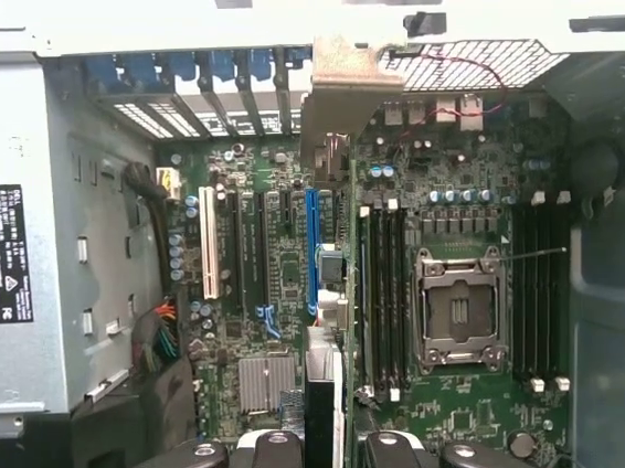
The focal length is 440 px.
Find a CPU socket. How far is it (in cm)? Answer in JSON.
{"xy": [462, 297], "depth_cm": 34.9}
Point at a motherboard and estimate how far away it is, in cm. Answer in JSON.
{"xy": [458, 201], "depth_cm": 34.5}
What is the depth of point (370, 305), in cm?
34.5
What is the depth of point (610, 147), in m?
0.295
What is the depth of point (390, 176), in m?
0.339
